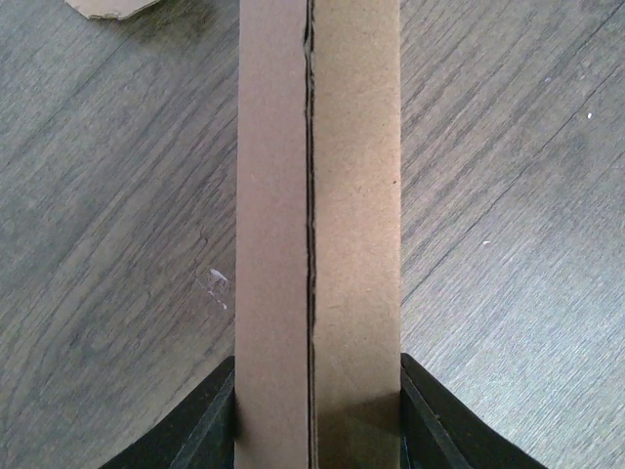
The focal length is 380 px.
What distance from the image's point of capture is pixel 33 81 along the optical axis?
0.762ft

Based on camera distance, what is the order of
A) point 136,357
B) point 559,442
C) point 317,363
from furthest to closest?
point 136,357 → point 559,442 → point 317,363

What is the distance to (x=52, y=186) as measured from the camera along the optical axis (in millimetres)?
227

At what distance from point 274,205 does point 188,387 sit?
0.17 m

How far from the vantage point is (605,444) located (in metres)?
0.18

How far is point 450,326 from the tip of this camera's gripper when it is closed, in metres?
0.12

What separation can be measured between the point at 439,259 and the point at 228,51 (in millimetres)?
166

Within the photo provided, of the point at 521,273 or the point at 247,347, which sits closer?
the point at 247,347

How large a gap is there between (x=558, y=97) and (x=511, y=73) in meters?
0.03

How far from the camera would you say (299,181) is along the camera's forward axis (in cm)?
7.1

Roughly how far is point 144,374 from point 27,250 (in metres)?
0.10

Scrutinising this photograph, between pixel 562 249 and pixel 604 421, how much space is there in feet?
0.28

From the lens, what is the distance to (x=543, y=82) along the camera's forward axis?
7.78 inches

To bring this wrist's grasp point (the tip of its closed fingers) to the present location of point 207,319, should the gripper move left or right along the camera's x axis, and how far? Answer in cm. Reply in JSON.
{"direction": "left", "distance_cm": 6.1}

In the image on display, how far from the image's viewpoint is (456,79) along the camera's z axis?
0.666ft

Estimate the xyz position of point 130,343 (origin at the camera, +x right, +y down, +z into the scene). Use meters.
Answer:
(-0.105, 0.060, 0.215)

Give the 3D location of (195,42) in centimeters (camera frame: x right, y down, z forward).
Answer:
(-7.0, -11.4, 22.2)

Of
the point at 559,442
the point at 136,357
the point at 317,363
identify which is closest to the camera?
the point at 317,363

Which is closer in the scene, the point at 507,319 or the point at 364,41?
the point at 364,41

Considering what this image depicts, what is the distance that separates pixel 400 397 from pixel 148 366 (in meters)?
0.18

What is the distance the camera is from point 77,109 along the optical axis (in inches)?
8.97

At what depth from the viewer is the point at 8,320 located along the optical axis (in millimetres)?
224

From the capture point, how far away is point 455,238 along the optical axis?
19.8 centimetres

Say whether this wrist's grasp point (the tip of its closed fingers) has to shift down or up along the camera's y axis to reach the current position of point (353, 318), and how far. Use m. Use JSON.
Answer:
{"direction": "up", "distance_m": 0.019}

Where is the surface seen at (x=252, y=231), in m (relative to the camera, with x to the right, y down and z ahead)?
(-0.012, -0.001, 0.074)

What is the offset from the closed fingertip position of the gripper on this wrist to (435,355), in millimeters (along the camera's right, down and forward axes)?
(60, 26, 101)

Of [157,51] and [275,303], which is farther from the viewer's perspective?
[157,51]
